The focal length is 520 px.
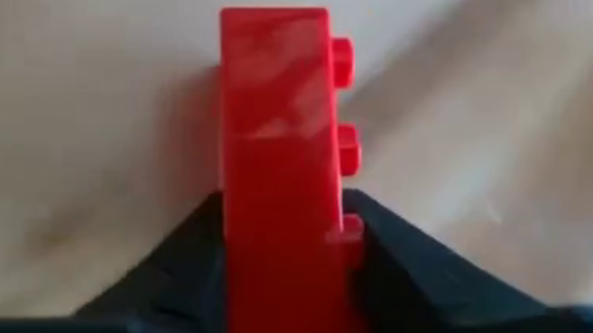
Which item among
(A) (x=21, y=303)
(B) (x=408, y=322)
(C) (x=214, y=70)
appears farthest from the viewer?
(C) (x=214, y=70)

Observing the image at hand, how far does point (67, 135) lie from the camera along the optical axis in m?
0.101

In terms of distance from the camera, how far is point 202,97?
114 mm

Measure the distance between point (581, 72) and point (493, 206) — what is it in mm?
58

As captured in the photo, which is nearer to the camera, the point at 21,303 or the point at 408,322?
the point at 408,322

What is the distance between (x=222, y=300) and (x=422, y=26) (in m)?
0.097

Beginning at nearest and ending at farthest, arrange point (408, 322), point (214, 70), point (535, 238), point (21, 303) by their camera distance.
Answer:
point (408, 322) < point (21, 303) < point (214, 70) < point (535, 238)

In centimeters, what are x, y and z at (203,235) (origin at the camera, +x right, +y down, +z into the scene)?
(-1.5, 1.1, 8.3)

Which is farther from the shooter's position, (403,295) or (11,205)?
(11,205)

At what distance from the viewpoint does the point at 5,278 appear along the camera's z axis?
0.308ft

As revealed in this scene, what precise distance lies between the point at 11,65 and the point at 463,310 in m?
0.091

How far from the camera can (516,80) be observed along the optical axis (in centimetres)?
15.7

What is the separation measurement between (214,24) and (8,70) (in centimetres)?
4.6

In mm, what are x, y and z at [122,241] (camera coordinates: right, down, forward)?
(-36, 16, 104)

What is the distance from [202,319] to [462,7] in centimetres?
12.2

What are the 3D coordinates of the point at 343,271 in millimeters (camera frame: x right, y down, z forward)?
(7, 17, 87)

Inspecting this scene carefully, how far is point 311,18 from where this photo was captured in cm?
9.1

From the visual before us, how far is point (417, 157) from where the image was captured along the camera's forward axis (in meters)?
0.139

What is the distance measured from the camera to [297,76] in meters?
0.089

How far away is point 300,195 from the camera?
8.6 centimetres

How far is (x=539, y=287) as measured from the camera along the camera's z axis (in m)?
0.152

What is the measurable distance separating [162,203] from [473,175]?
85mm

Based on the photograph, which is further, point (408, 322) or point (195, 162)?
point (195, 162)
